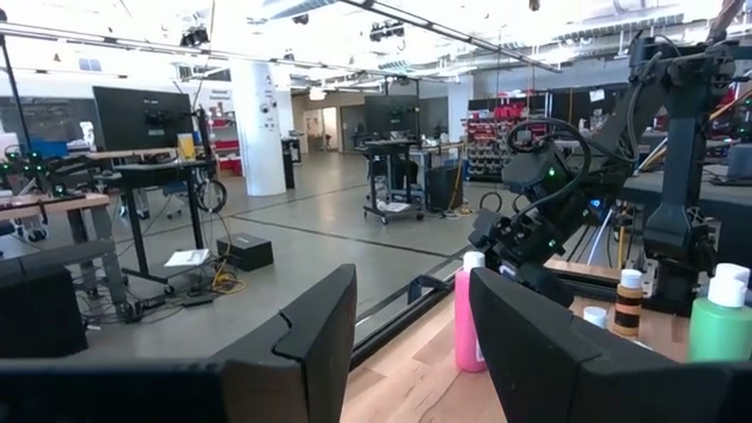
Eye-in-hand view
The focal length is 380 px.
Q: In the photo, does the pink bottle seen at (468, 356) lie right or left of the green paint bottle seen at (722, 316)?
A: Left
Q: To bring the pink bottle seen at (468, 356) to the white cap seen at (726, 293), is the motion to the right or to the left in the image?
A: Right
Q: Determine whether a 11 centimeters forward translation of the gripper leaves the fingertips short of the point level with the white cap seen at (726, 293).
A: Yes
